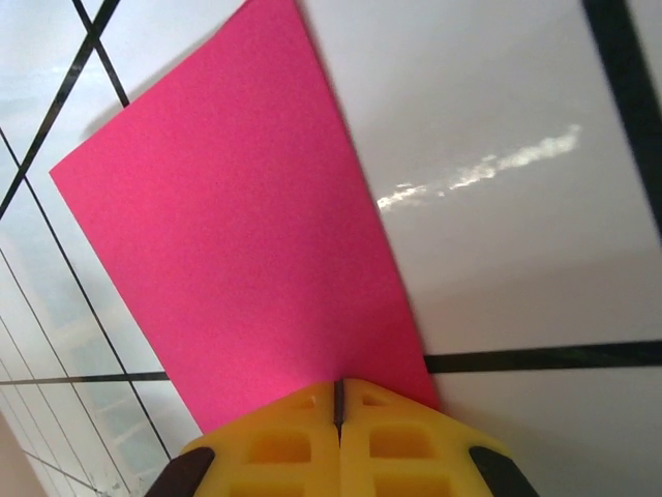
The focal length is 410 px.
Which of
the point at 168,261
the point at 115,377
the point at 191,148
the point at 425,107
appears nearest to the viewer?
the point at 425,107

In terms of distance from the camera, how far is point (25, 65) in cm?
13.6

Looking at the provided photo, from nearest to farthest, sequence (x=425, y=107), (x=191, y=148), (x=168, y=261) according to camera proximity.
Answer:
(x=425, y=107) → (x=191, y=148) → (x=168, y=261)

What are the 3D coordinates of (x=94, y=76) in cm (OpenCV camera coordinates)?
(-6.6, -4.9, 11.2)

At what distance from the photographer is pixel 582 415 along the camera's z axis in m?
0.063

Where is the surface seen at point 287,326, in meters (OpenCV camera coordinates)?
(-0.010, 0.017, 0.097)

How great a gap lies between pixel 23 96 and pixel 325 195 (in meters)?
0.137

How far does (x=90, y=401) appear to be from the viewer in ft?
0.789

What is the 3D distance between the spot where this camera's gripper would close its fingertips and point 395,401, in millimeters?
19

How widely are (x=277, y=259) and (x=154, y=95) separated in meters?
0.048

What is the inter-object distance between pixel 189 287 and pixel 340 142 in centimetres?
6.6

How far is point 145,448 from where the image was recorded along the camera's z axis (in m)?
0.207

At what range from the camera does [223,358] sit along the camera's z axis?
11.8 centimetres

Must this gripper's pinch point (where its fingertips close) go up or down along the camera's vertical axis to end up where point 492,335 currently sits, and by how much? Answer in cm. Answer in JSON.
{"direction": "up", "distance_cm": 2.1}

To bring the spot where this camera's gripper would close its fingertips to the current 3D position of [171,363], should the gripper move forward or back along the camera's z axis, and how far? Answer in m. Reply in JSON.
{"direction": "forward", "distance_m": 0.046}

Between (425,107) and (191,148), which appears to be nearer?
(425,107)

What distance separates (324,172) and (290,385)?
0.189ft

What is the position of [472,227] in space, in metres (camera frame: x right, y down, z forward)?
(0.022, -0.004, 0.063)

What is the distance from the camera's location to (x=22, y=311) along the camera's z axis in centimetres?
26.4

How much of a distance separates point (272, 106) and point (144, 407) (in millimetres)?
165

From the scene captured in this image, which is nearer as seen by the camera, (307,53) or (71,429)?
(307,53)

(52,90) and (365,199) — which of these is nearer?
(365,199)

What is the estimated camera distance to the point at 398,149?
6.6cm

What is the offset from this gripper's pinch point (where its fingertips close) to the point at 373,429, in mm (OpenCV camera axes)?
(5, -4, -23)

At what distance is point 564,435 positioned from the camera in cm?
6.6

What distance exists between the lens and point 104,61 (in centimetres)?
10.7

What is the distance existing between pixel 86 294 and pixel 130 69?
11.7 centimetres
